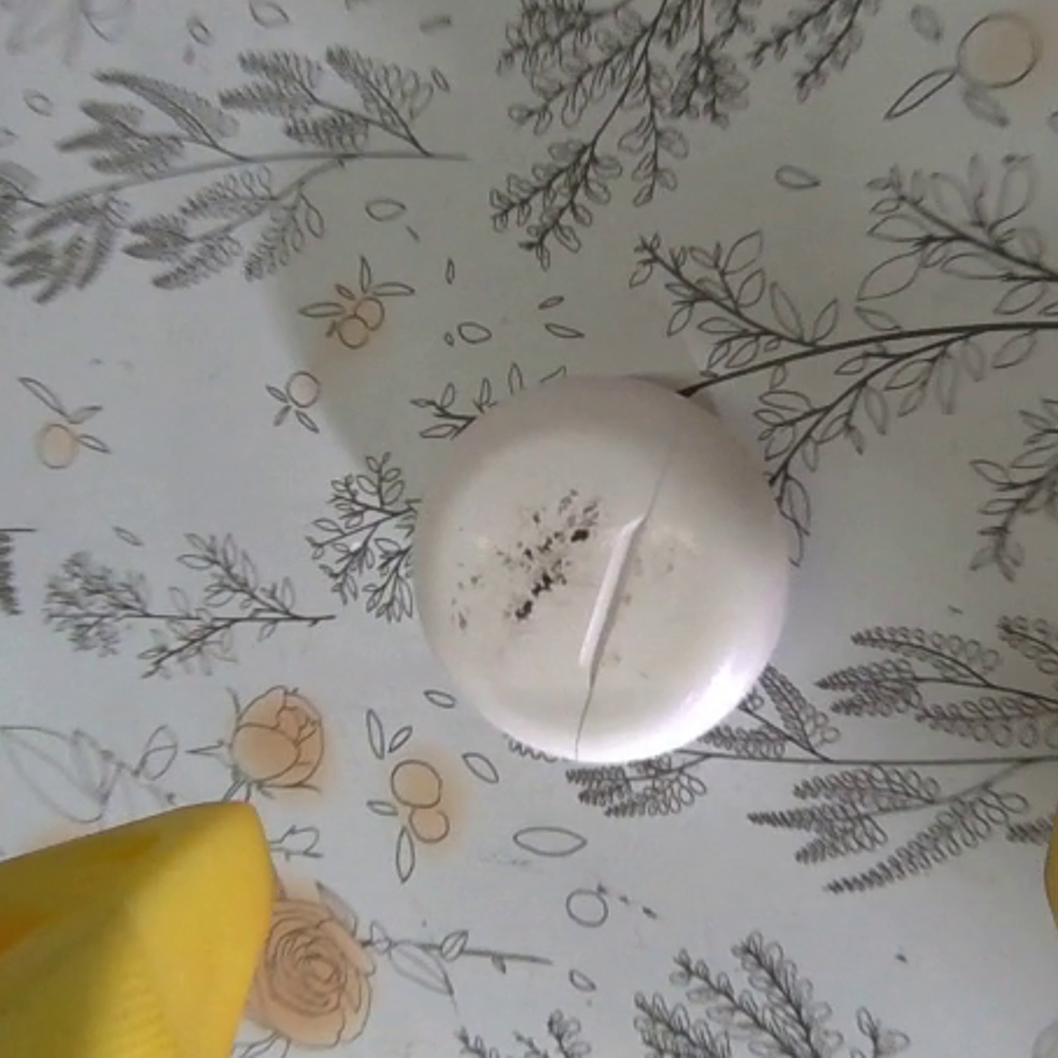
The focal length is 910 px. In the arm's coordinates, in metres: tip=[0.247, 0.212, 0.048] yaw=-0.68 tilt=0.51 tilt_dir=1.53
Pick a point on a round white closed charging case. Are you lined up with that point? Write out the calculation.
Round white closed charging case: pixel (604, 565)
Where the gripper would land: (738, 745)
Error right in the picture ≈ -0.011 m
Error up in the picture ≈ 0.027 m
Picture right, in the arm's axes = (cos(yaw), sin(yaw)) = (cos(-0.68), sin(-0.68)) = (0.778, -0.629)
Picture up, in the arm's axes = (-sin(yaw), cos(yaw)) = (0.629, 0.778)
Move = error right · picture right + error up · picture up = -0.011 · (0.778, -0.629) + 0.027 · (0.629, 0.778) = (0.008, 0.028) m
Goal = tip + move = (0.247, 0.212) + (0.008, 0.028) = (0.255, 0.240) m
Length of the move = √(0.008² + 0.028²) = 0.029 m
Lined up (within 0.02 m)? 0.029 ≥ 0.02, so no
